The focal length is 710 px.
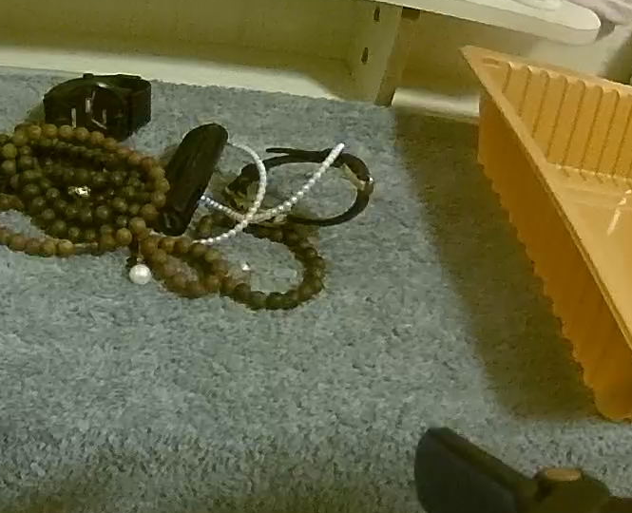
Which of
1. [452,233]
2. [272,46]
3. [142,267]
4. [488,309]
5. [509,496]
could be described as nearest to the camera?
[509,496]

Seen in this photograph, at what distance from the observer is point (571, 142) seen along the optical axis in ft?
1.55

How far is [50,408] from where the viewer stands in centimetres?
24.8

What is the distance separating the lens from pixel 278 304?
0.31m

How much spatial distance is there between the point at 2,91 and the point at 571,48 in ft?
1.55

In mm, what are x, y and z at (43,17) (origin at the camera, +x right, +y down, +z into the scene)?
(-196, -178, 475)

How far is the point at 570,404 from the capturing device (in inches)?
12.43

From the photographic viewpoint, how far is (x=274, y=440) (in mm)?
264

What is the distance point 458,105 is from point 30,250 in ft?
1.08

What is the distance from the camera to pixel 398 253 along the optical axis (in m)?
0.37

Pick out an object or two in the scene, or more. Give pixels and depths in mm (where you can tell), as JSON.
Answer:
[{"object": "grey towel", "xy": [71, 381], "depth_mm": 259}, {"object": "black watch", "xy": [97, 104], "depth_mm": 363}, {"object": "pearl string", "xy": [256, 208]}]

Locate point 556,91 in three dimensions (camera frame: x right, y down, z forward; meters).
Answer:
(0.165, -0.110, 0.453)

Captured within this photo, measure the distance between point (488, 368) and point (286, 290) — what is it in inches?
3.98

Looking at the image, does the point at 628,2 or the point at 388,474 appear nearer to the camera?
the point at 388,474

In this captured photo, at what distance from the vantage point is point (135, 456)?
243 millimetres

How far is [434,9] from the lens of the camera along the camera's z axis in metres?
0.43

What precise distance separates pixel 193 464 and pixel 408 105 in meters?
0.32

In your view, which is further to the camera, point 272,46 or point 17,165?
point 272,46
